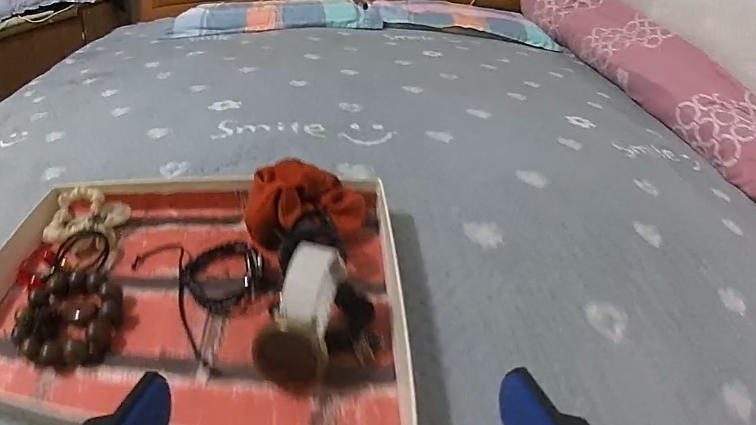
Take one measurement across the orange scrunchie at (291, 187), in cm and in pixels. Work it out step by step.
Actual span ≈ 8.9 cm
Opposite edges: (245, 209), (353, 191)
Span in pixels = sqrt((353 - 245)^2 + (209 - 191)^2) = 109 px
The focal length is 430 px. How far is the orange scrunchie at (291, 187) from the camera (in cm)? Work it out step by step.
Depth = focal length * actual span / span in pixels = 430 * 8.9 / 109 = 35.1 cm
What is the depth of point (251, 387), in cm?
24.2
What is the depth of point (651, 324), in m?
0.27
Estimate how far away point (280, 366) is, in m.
0.23
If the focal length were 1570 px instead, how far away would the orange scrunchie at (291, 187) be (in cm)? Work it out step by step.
Depth = focal length * actual span / span in pixels = 1570 * 8.9 / 109 = 128.2 cm
